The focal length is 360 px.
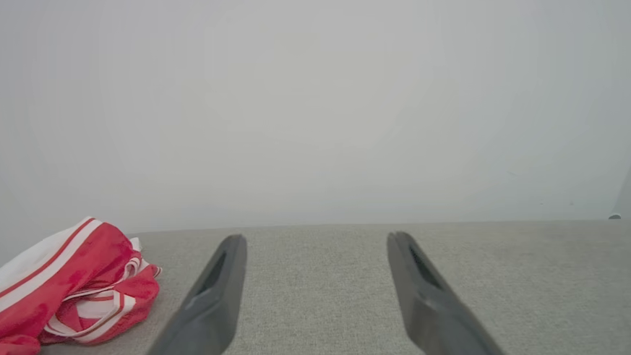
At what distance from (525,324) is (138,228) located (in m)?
0.57

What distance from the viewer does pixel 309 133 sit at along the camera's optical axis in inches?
22.81

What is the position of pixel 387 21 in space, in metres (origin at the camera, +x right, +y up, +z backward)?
(0.107, 0.233, -0.535)

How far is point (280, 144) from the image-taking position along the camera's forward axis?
58.1cm

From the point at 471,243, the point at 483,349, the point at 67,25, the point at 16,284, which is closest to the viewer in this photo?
the point at 483,349

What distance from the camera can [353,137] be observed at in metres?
0.59

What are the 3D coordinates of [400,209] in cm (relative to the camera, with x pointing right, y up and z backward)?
(15.6, -5.9, -65.3)

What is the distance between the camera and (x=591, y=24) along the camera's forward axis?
1.891 feet

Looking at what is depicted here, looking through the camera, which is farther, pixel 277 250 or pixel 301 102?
pixel 301 102

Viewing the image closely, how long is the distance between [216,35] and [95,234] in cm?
32.3

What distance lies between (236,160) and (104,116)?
0.673 feet

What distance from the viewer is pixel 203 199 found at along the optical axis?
60.0cm

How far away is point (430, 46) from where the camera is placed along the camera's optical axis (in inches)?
21.86

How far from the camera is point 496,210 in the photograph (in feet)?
2.24

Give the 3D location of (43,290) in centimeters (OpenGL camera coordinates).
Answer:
(-21.8, -9.1, -27.8)

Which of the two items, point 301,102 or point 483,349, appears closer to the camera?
point 483,349

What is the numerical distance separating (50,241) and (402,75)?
501 millimetres

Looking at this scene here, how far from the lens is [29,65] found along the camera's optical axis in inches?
19.77

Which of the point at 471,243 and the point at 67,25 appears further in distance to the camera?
the point at 67,25

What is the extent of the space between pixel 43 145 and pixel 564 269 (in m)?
0.71

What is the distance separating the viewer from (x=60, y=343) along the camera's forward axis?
28.7cm

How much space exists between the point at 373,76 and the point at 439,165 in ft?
0.67

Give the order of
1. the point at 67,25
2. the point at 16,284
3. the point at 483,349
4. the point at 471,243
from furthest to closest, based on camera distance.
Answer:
the point at 67,25 > the point at 471,243 > the point at 16,284 > the point at 483,349
